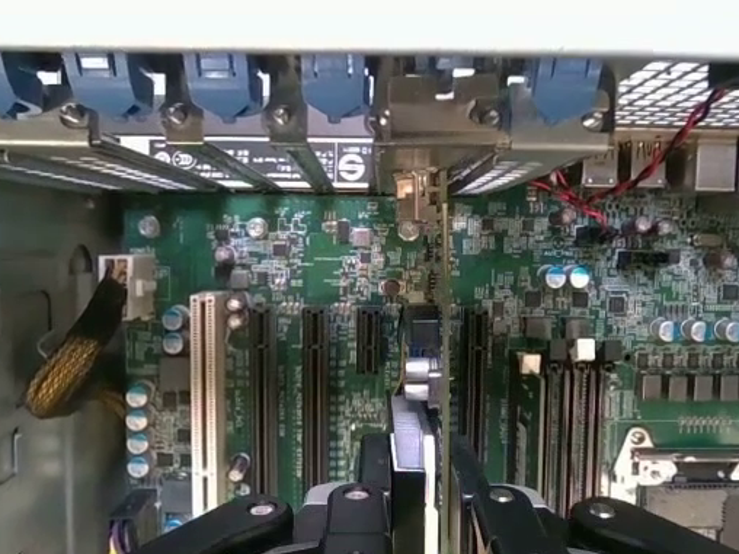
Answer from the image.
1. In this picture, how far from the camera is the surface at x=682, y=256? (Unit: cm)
approx. 22.3 centimeters
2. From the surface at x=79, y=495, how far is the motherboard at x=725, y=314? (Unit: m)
approx. 0.253 meters
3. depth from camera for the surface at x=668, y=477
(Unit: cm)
approx. 22.5 centimeters
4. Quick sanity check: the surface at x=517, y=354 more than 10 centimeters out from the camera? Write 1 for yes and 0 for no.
1
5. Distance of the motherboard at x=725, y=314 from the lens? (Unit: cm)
approx. 22.5 centimeters
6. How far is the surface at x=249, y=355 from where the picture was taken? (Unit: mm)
approx. 221 millimeters
